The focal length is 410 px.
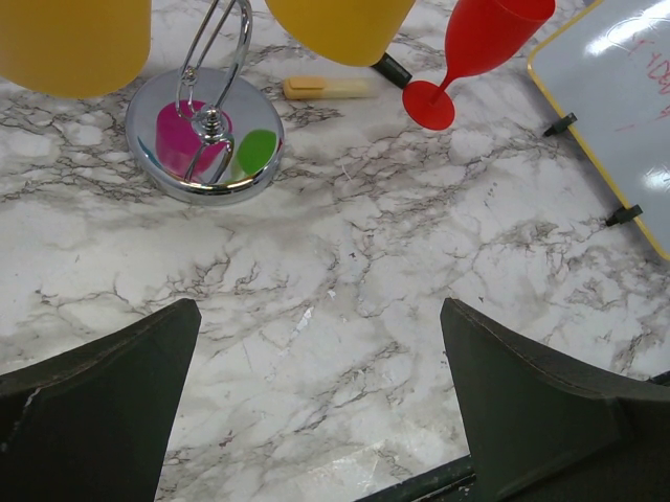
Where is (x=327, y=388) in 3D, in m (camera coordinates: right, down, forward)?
(-0.010, 0.117, 0.362)

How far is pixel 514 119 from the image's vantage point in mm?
567

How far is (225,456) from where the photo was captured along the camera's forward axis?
1.045 ft

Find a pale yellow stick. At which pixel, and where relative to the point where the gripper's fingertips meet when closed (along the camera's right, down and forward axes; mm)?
(330, 89), offset (-2, -206, 309)

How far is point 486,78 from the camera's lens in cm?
57.6

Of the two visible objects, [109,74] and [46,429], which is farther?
[109,74]

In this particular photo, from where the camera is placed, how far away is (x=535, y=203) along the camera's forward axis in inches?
20.69

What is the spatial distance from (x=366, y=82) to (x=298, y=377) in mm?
343

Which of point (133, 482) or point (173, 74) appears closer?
point (133, 482)

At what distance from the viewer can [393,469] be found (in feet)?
1.17

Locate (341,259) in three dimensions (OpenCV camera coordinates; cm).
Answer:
(0.3, 0.4, 40.8)

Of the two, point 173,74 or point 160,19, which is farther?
point 160,19

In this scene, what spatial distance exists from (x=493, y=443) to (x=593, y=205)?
569mm

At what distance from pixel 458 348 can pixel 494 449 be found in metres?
0.03

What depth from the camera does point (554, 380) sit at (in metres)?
0.08

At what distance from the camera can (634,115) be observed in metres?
0.53

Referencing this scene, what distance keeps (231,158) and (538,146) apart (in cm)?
42.3

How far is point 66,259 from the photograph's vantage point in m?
0.33
